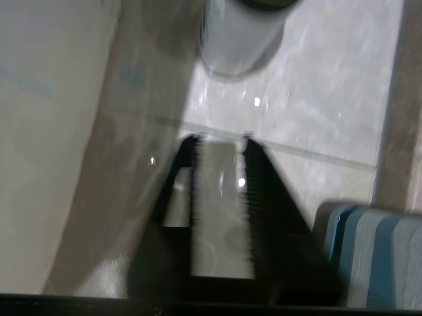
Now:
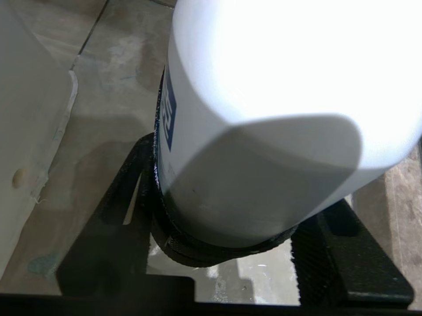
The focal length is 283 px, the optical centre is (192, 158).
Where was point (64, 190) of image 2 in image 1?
[135, 15]
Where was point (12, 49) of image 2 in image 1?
out of view
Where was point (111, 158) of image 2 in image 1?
out of view
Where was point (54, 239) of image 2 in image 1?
[135, 56]
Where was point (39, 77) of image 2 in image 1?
out of view
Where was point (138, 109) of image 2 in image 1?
out of view
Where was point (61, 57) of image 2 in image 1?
out of view
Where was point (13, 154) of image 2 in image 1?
out of view
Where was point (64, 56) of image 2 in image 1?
out of view
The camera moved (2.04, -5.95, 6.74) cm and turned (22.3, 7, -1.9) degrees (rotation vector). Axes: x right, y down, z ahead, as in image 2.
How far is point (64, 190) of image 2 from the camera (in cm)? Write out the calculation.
Same point in image 1: (135, 15)
Lens distortion: small
Without the rotation = (135, 15) rotated by (-22.3, -7, 1.9) degrees = (109, 131)
Parallax in y = 131 - 190 = -59 px
Pixels from centre = 131 - 158 = -27 px
Depth = (focal length * move down - pixels from centre * move ahead) / parallax = (283 * (-5.95) - (-27) * 6.74) / (-59) = (-1683.85 - (-181.98)) / (-59) = -1501.87 / (-59) = 25.5 cm
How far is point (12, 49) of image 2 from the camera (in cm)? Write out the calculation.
Same point in image 1: out of view, so can't triangulate
Depth ≈ 18.1 cm
